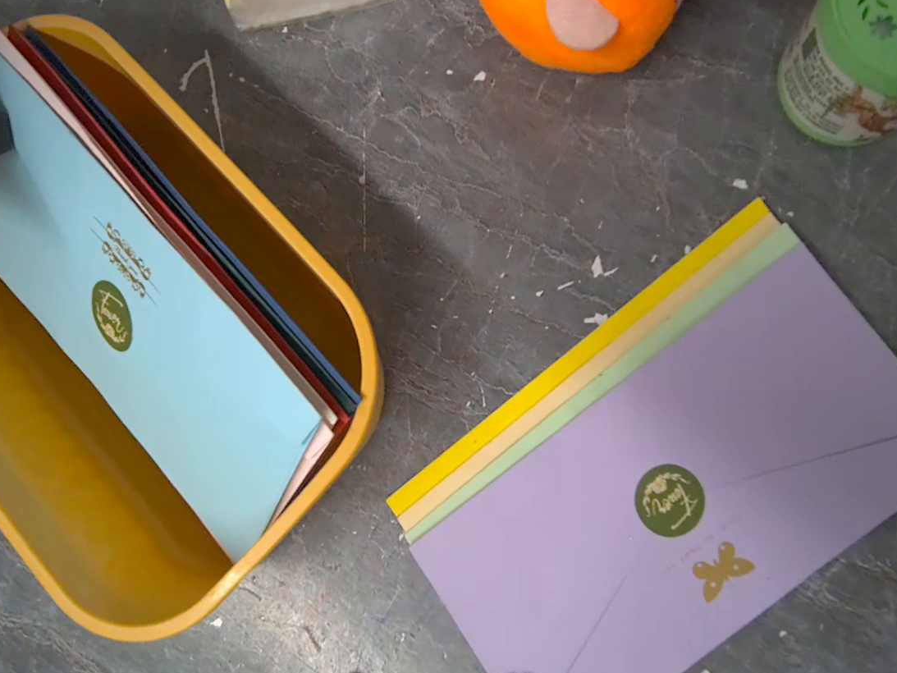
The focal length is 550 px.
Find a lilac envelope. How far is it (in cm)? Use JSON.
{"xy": [710, 436], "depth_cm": 25.2}
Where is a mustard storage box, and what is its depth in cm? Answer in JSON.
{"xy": [29, 487], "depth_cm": 24.2}
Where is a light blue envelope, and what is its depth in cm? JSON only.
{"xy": [166, 343], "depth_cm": 23.4}
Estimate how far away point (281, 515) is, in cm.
23.3
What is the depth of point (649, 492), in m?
0.25
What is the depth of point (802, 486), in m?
0.25
